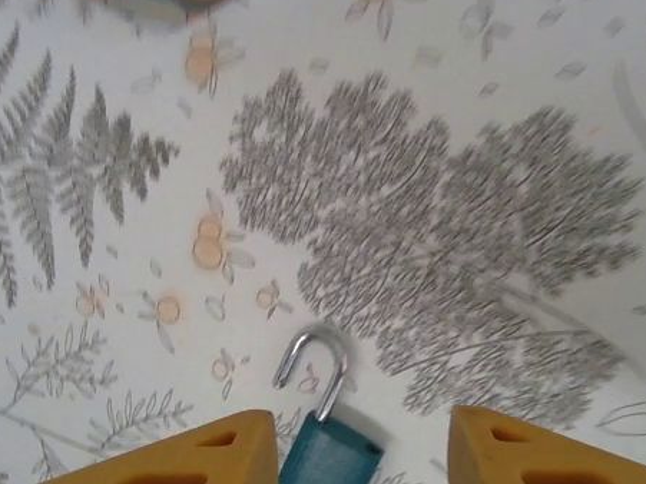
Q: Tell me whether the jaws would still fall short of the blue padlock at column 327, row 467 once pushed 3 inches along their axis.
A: no
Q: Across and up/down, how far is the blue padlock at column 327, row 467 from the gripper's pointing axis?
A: left by 0.4 inches / down by 2.3 inches
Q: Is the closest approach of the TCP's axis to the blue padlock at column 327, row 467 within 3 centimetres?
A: no
